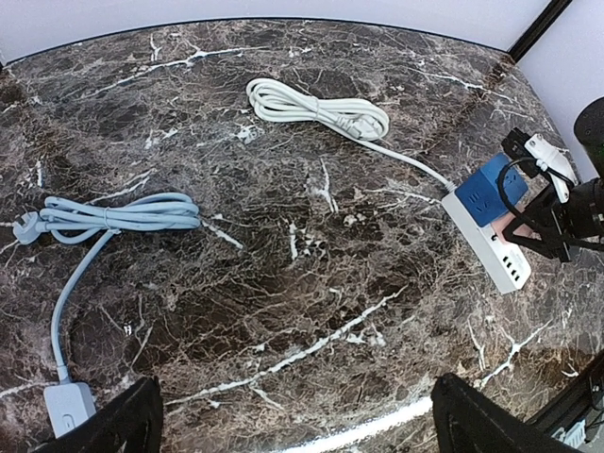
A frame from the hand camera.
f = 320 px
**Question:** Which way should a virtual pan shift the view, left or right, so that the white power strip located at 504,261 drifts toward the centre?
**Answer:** right

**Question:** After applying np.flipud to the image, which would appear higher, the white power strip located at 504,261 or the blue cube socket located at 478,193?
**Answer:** the white power strip

